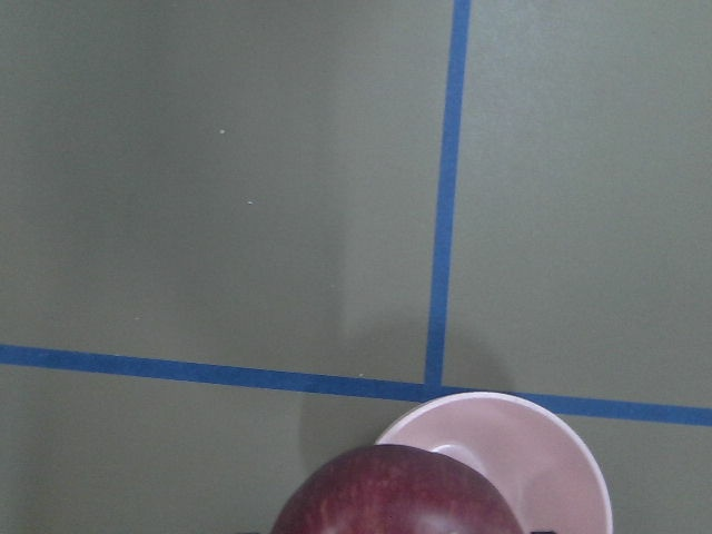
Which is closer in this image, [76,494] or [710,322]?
[76,494]

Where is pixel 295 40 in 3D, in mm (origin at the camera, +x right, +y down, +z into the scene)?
(-33, -126, 284)

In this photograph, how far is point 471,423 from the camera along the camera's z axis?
26.7cm

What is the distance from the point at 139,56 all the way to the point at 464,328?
23.0 centimetres

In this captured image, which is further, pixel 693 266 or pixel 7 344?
pixel 693 266

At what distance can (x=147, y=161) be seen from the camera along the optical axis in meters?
0.276

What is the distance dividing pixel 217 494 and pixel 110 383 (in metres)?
0.079

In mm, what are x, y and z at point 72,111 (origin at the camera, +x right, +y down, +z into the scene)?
(-152, -84, 276)

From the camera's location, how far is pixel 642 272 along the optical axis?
0.932 ft

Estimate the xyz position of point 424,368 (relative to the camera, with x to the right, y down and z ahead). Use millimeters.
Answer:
(36, 53, 274)

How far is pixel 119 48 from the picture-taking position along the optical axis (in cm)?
28.0

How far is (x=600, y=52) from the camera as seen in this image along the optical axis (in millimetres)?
294

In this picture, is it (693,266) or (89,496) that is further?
(693,266)

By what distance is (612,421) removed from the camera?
0.909 feet

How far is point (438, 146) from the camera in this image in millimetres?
284

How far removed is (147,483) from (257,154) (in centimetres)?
18.0

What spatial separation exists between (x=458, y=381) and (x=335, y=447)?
0.074 m

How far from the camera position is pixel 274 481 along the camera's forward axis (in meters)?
0.267

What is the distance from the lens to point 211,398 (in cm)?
26.8

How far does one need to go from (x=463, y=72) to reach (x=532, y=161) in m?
0.063

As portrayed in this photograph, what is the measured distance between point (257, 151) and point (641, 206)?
214 millimetres
